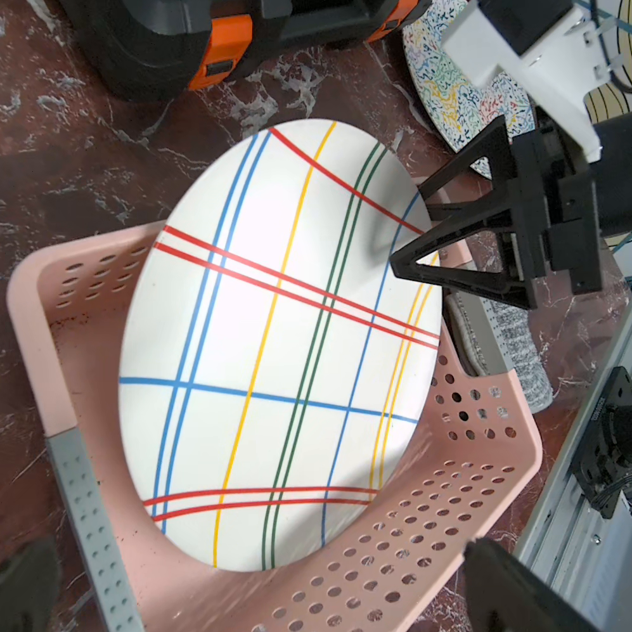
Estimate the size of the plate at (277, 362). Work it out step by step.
True span ≈ 24.1 cm
Edges: (215, 565), (344, 124)
Apparent span = √((344 − 215)² + (565 − 124)²) = 459 px
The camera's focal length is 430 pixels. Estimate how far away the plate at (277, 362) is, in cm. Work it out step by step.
Depth = focal length × true span ÷ apparent span = 430 × 24.1 ÷ 459 = 22.6 cm
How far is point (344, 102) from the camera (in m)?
0.416
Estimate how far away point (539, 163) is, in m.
0.211
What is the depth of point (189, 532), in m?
0.223
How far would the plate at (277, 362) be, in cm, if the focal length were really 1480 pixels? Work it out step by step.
Depth = focal length × true span ÷ apparent span = 1480 × 24.1 ÷ 459 = 77.7 cm
